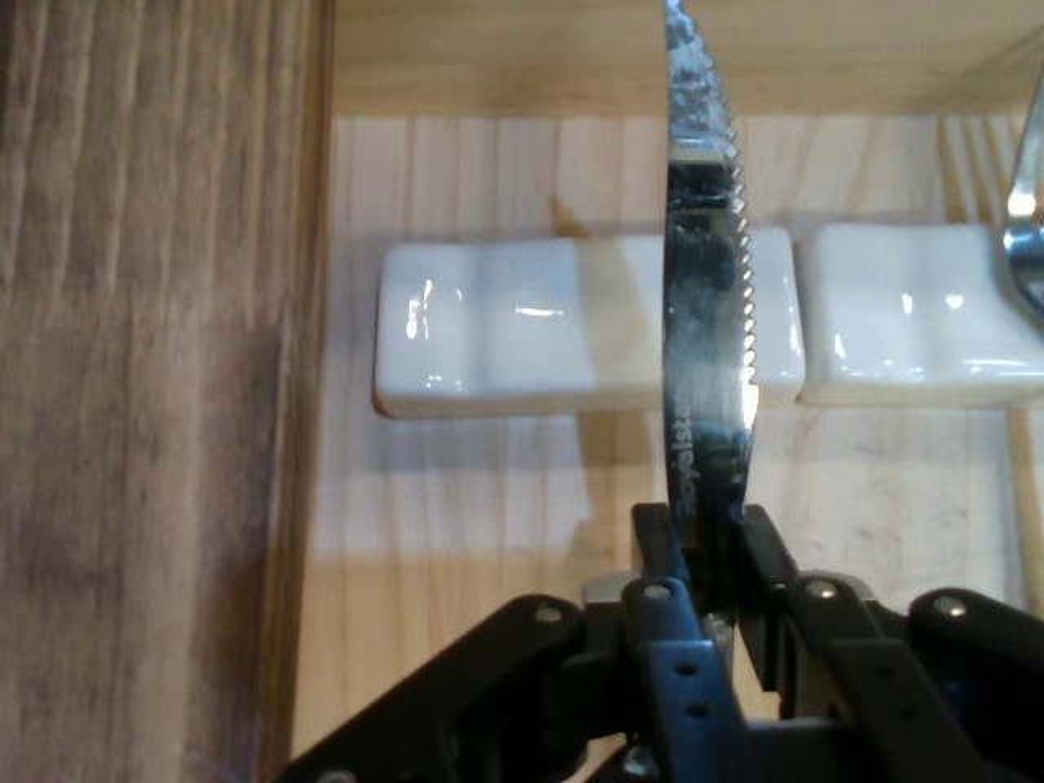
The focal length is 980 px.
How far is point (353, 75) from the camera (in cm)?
25.2
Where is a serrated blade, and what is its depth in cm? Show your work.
Position in the image: (708, 341)
Edges: (664, 309), (750, 306)
Span in the image = √((750 − 664)² + (309 − 306)²) = 86 px
Real span ≈ 1.5 cm
Distance from the camera = focal length × real span ÷ span in the image = 980 × 1.5 ÷ 86 = 17.1 cm
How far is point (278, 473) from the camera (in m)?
0.151
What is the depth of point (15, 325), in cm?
15.4
